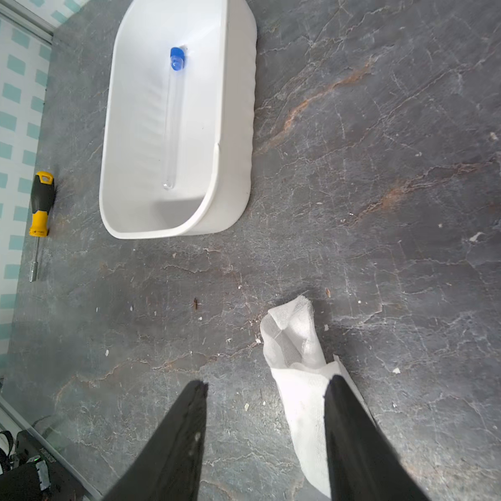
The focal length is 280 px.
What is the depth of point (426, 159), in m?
0.194
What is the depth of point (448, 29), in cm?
19.6
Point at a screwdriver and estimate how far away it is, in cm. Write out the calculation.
Position in the image: (44, 190)
Edge pixels: (32, 281), (45, 171)
Size in pixels = √((45 − 32)² + (281 − 171)²) = 111 px
Actual size ≈ 18.5 cm
Depth = focal length × actual size / size in pixels = 280 × 18.5 / 111 = 46.7 cm
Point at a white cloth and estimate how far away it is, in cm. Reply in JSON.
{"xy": [302, 373], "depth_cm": 18.7}
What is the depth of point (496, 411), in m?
0.161
